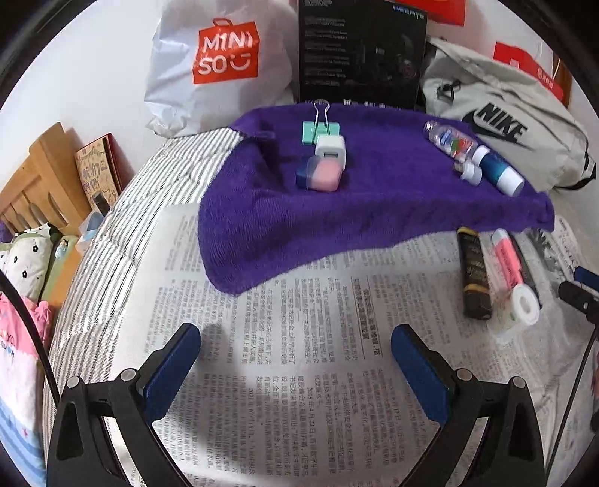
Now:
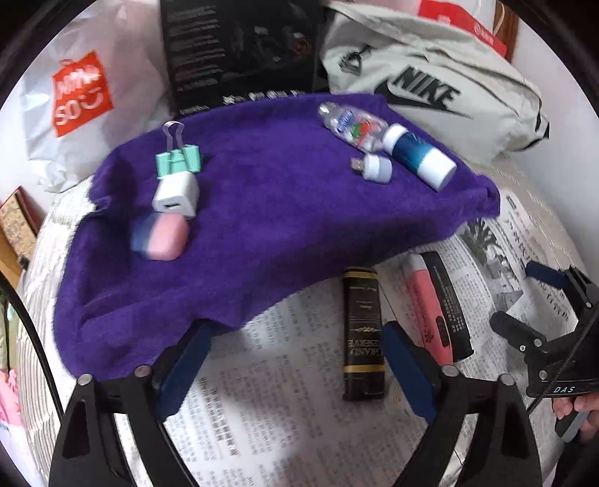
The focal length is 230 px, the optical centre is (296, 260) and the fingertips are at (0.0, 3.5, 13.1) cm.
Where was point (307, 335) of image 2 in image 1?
[437, 264]
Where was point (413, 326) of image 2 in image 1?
[501, 278]
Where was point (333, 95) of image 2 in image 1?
[433, 117]
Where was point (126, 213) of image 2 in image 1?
[275, 156]
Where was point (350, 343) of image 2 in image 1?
[468, 270]
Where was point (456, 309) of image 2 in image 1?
[529, 276]
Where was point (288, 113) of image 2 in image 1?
[401, 123]
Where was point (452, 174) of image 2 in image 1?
[521, 187]
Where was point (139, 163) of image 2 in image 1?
[281, 125]
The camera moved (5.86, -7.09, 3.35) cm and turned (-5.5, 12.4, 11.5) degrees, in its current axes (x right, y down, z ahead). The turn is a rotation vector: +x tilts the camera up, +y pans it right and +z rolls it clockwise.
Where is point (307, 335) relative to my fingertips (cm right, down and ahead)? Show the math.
Match in image 1: (437, 264)
Lens distortion: noticeable, but triangulation still works here
Corrected for the turn = (437, 264) rotated by (5.5, -12.4, -11.5) degrees = (373, 222)
Parallax in y = 222 - 335 = -113 px
Pixels from centre = 222 - 260 = -38 px
Depth = (focal length × move down - pixels from centre × move ahead) / parallax = (230 × (-7.09) - (-38) × 3.35) / (-113) = (-1630.7 - (-127.3)) / (-113) = -1503.4 / (-113) = 13.3 cm
Right of the camera ≈ 0.7 cm
Down from the camera ≈ 4.5 cm
Offset = (right, down, depth) - fingertips = (0.7, 4.5, 13.3) - (0.0, 3.5, 13.1) = (0.7, 1.0, 0.2) cm
If I closed now, would that point be between the fingertips? maybe
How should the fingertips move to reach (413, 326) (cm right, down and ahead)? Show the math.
Match in image 1: (501, 278)
Lens distortion: too large to triangulate
Estimated depth ≈ 12.7 cm
Right of the camera ≈ 7.3 cm
Down from the camera ≈ 4.2 cm
Offset = (right, down, depth) - fingertips = (7.3, 4.2, 12.7) - (0.0, 3.5, 13.1) = (7.3, 0.7, -0.4) cm
If I closed now, would that point be between the fingertips? no
